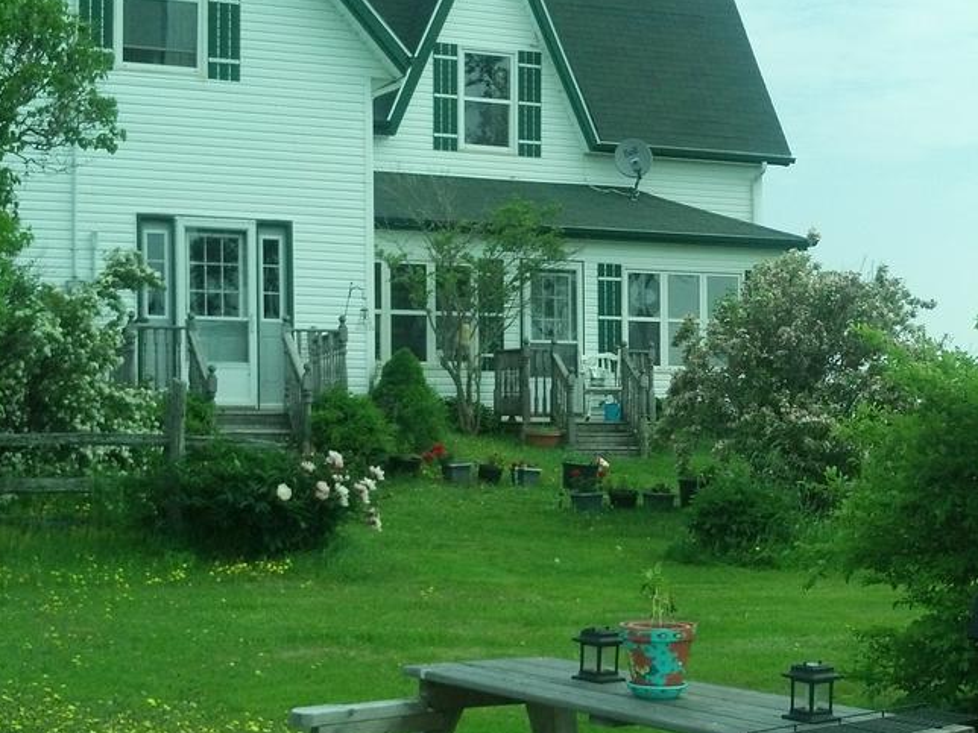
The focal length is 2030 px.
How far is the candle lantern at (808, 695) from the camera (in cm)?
622.3
